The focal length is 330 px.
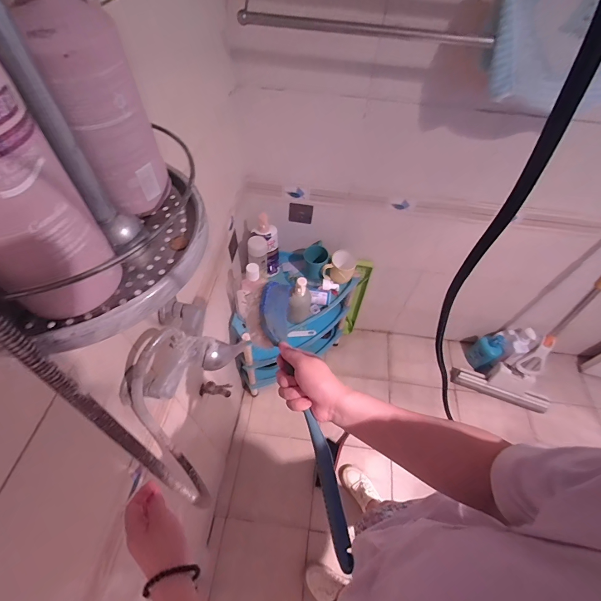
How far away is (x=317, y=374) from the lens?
16.50 inches

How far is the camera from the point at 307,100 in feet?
2.738

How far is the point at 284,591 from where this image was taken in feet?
3.462

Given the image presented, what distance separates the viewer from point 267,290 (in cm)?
48.6

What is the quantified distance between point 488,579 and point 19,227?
0.382 metres

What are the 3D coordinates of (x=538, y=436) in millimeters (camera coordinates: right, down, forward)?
(948, 541, 1309)

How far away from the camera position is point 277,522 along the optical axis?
3.762 feet

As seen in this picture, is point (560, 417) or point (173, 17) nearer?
point (173, 17)

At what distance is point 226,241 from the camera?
91.3cm

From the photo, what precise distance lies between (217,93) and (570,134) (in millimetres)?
959

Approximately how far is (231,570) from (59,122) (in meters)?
1.320

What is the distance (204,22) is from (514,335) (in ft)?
4.879

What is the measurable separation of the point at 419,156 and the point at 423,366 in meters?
0.954

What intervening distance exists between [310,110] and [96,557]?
3.276ft

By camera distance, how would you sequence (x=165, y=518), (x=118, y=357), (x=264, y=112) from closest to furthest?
(x=165, y=518), (x=118, y=357), (x=264, y=112)

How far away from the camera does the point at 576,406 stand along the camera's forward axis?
1364 mm

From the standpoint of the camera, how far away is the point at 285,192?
1.029 m

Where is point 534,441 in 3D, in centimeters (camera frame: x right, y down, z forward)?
(91.6, 55.4, 128.7)

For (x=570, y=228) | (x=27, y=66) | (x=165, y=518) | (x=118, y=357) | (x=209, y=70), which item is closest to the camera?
(x=27, y=66)

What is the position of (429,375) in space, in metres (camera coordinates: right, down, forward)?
(0.578, 0.335, 1.475)

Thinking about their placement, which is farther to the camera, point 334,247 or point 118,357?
point 334,247

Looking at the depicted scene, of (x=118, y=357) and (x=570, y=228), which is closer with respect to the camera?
(x=118, y=357)

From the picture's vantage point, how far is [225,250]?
3.013 feet
